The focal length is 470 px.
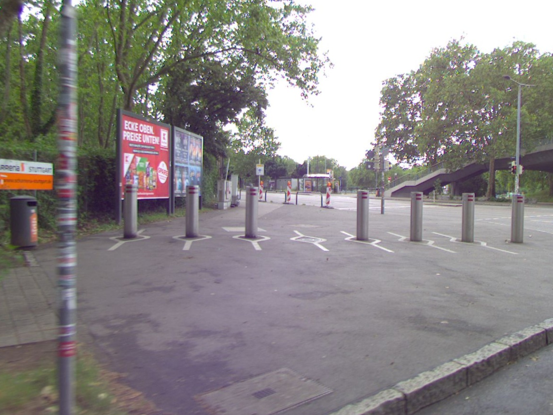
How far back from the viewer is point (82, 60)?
2378 mm

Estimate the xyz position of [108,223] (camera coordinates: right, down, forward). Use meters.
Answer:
(-5.13, 0.47, 14.61)

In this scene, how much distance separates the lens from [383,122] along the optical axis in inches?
2456

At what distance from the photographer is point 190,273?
7.42m

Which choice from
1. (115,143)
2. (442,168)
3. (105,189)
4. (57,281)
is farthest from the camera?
(442,168)

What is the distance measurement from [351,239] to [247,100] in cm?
1688

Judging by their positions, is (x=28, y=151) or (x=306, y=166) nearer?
(x=28, y=151)

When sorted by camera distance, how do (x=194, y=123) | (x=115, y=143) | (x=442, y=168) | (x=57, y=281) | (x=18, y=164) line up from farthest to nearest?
(x=442, y=168) → (x=194, y=123) → (x=115, y=143) → (x=18, y=164) → (x=57, y=281)

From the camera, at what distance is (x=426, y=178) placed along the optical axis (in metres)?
55.3

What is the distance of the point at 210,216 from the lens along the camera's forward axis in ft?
61.6

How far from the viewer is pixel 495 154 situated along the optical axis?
159 feet

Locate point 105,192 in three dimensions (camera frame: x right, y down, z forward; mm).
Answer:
(-5785, -483, 16149)

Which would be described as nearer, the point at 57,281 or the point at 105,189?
the point at 57,281

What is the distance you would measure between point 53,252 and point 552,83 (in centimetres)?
4762

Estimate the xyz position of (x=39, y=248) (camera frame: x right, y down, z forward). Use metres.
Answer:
(-4.71, 0.79, 9.54)

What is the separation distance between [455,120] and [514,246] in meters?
43.1

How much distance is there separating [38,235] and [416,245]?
924cm

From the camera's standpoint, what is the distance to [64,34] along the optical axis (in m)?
2.33

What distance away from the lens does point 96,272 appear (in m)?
7.41

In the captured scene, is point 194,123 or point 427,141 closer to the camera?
point 194,123

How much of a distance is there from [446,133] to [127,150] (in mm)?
39638

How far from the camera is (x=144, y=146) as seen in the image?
1635 centimetres

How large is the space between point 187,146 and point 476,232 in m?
12.1
